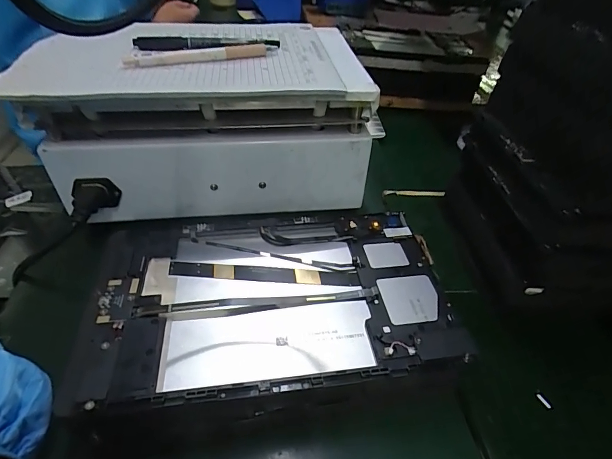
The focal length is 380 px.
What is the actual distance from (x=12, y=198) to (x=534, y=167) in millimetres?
575

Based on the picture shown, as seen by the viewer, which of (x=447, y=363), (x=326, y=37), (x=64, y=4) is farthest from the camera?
(x=64, y=4)

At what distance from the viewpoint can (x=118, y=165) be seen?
1.136 feet

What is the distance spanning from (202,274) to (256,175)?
12.6 cm

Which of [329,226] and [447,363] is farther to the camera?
[329,226]

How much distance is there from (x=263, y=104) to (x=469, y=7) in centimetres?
141.9

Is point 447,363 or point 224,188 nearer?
point 447,363

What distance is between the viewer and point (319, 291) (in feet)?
0.895

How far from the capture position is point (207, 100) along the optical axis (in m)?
0.310

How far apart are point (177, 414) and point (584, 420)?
0.899ft

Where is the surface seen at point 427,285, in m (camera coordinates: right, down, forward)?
(0.091, 0.042, 0.280)

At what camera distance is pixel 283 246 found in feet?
1.007

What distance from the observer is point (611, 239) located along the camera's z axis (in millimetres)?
248

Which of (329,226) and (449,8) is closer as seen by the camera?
(329,226)

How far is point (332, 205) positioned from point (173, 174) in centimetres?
16.3

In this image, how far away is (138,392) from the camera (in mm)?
211

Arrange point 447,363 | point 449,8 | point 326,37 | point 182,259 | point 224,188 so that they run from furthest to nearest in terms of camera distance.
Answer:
point 449,8
point 326,37
point 224,188
point 182,259
point 447,363

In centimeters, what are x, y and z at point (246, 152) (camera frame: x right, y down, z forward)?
(-5.6, -7.2, 35.2)

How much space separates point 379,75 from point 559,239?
458 mm

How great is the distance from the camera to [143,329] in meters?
0.242

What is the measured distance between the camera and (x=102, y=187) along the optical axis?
35.4cm

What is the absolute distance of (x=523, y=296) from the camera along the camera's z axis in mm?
290

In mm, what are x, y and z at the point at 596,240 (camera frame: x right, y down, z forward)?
(191, 7, 248)
